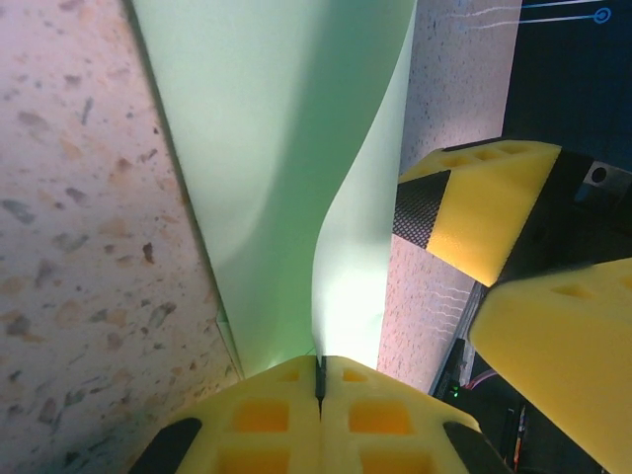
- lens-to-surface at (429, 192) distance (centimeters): 13
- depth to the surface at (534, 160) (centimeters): 13
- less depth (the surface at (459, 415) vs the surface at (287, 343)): surface at (459, 415)
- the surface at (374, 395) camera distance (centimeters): 7
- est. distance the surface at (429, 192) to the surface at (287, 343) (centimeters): 7
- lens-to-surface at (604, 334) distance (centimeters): 6
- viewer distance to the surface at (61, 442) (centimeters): 6
